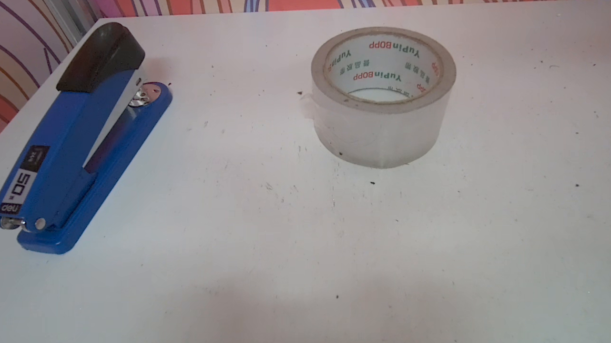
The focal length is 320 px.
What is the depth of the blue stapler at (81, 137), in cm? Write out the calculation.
True size ≈ 13.9 cm
Opposite edges: (20, 228), (141, 48)
Size in the image = √((141 - 20)² + (228 - 48)²) = 217 px
Depth = focal length · true size / size in the image = 320 · 13.9 / 217 = 20.5 cm
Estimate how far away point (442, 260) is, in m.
0.180
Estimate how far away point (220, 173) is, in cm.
22.6
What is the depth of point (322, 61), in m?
0.222
